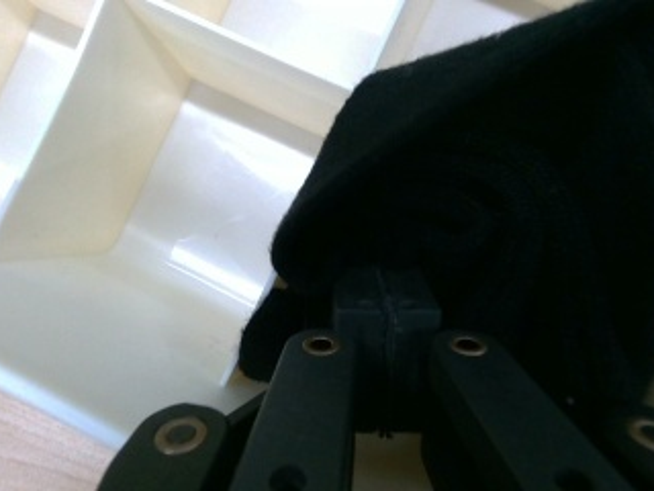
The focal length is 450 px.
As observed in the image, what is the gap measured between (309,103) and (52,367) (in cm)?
7.5

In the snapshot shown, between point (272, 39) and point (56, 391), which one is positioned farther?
point (272, 39)

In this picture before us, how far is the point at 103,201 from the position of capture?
12.0cm

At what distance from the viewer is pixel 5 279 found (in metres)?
0.089

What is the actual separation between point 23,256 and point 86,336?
0.035 metres

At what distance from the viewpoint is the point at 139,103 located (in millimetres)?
117

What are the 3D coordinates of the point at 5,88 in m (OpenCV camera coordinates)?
(-0.103, -0.050, 0.142)

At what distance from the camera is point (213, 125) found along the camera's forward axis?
0.449 feet

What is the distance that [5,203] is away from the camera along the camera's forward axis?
91 millimetres

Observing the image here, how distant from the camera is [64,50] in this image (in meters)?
0.141

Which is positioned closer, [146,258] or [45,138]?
[45,138]

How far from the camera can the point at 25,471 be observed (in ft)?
0.461

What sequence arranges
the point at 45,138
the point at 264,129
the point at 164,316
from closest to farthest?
the point at 45,138 → the point at 164,316 → the point at 264,129

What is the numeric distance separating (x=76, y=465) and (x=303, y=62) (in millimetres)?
145

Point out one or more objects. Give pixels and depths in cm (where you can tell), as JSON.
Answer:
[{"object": "white tray", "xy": [101, 174], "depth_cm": 11.5}, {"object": "black cloth", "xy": [528, 205]}]

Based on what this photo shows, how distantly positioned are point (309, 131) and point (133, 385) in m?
0.088

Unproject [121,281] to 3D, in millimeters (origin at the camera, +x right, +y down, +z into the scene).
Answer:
(-57, 10, 124)

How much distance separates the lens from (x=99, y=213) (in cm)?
12.2
